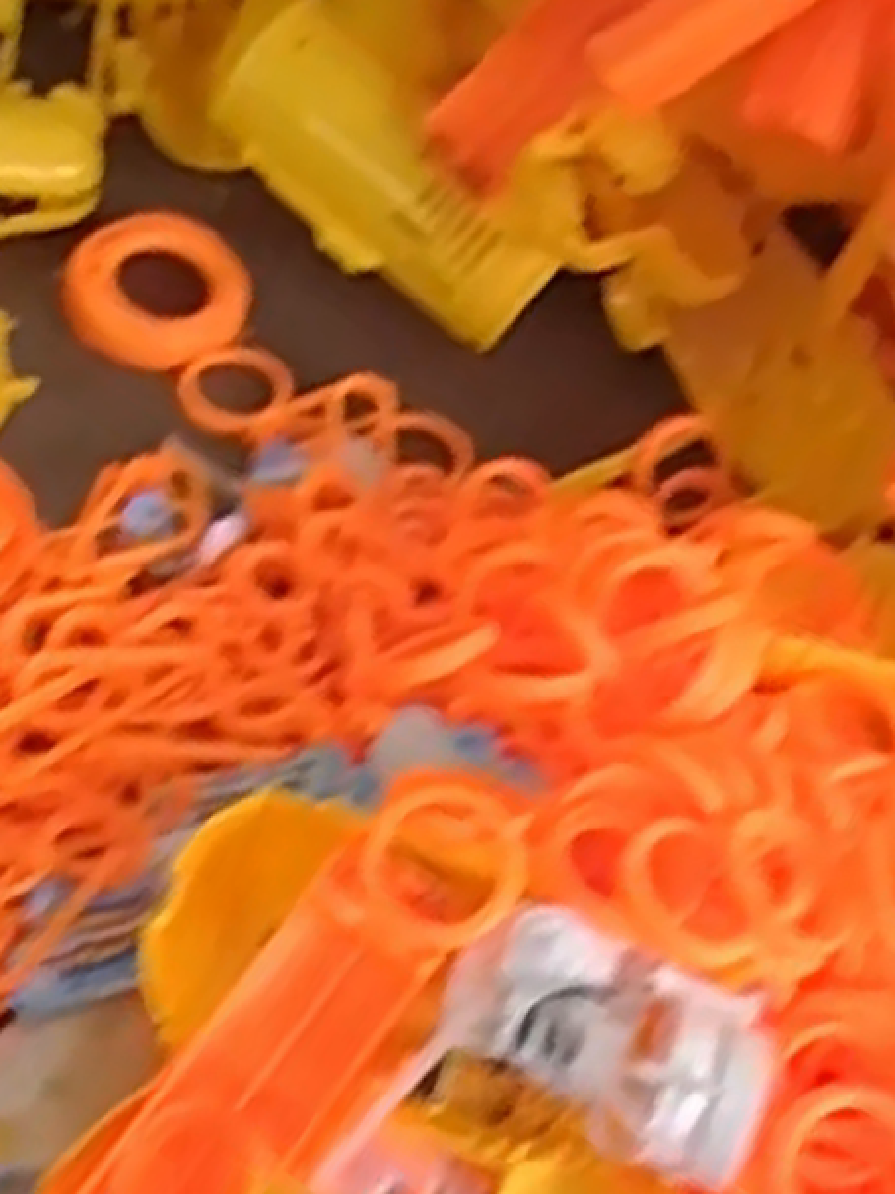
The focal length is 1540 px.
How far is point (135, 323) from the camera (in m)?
0.500
